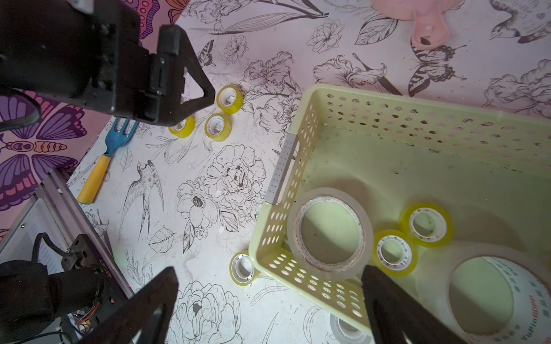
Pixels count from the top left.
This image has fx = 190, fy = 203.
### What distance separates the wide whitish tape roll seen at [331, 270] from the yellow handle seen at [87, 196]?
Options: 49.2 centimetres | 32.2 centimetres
49.2 centimetres

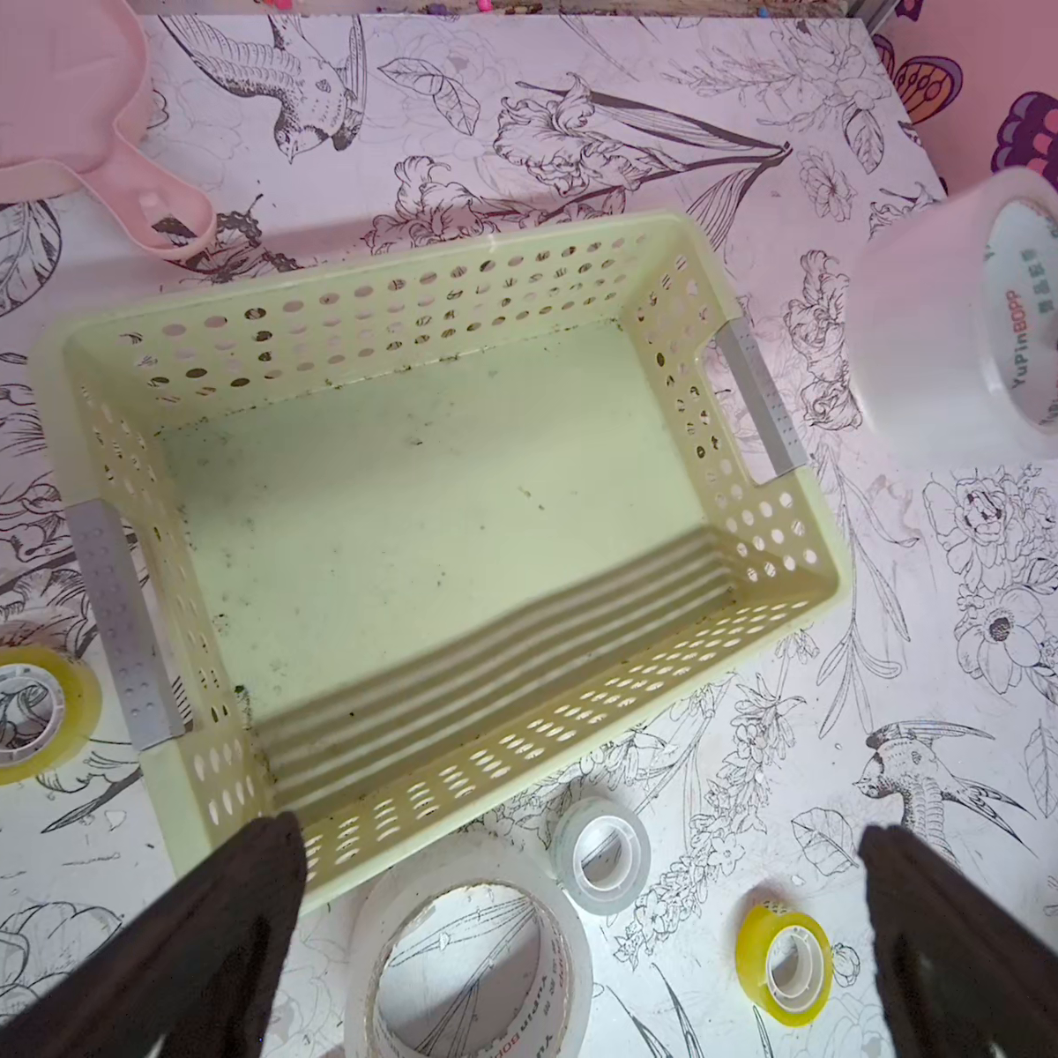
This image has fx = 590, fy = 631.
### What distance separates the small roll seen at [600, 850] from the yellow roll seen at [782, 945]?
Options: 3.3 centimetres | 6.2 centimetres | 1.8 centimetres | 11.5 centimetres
11.5 centimetres

